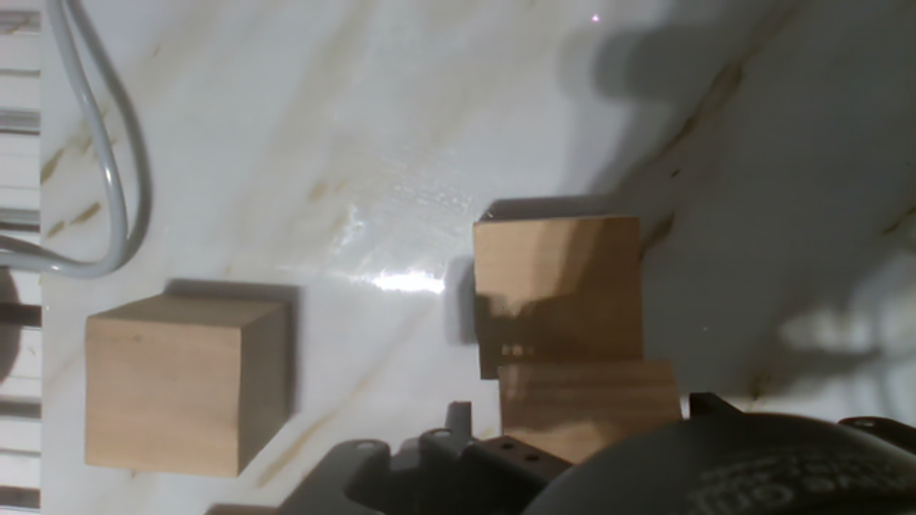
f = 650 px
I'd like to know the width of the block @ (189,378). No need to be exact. 3 in
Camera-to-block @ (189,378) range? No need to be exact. 10 in
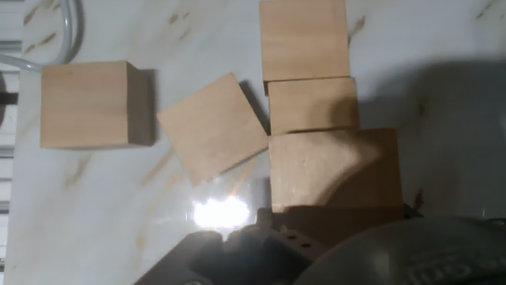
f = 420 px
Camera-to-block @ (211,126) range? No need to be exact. 11 in
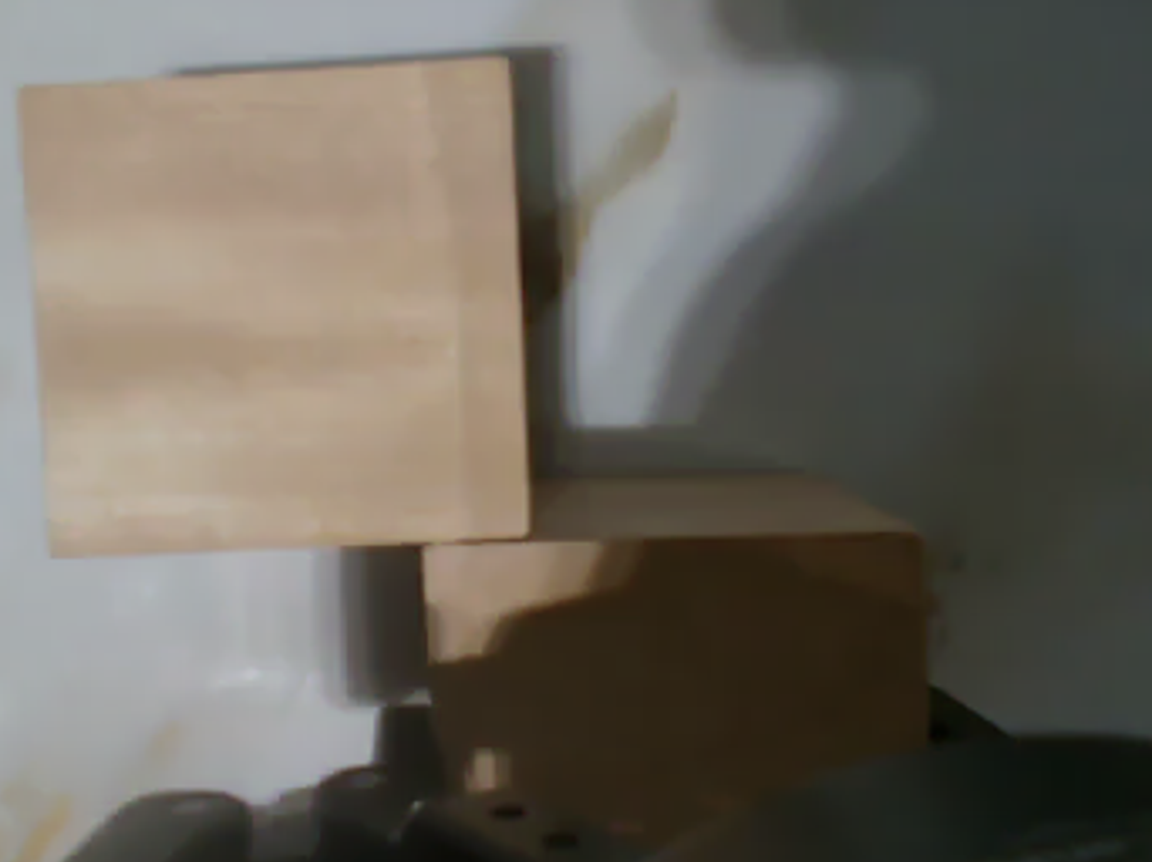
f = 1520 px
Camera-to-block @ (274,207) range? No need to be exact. 7 in
